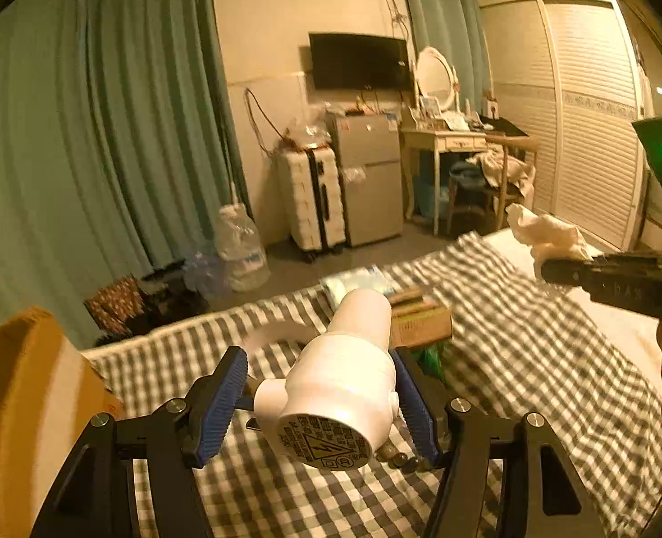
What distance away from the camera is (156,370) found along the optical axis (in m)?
0.24

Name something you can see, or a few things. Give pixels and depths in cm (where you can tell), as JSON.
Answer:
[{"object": "white hair dryer", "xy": [346, 377], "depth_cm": 7.6}, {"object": "cardboard box", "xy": [17, 377]}]

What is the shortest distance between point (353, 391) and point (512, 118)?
2540 millimetres

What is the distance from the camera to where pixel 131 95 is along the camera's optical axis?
1.11 m

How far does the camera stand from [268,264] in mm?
1594

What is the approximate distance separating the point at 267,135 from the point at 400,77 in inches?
38.93

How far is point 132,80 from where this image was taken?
1.07 metres

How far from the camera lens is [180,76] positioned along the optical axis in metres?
1.18

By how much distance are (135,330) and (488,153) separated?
201.0 centimetres

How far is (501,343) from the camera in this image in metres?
0.24

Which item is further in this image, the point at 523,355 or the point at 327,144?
the point at 327,144

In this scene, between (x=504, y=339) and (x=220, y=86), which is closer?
(x=504, y=339)

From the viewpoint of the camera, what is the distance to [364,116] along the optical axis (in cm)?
131.2

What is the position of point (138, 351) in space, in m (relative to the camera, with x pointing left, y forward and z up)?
(0.222, 0.253, -0.093)

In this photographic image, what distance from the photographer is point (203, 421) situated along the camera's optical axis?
0.201 ft

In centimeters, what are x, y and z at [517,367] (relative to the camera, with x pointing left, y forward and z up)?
(-18.2, 21.1, -9.2)

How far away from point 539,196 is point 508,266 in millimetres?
2093

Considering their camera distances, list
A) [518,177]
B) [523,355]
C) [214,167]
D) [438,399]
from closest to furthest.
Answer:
[438,399] < [523,355] < [518,177] < [214,167]
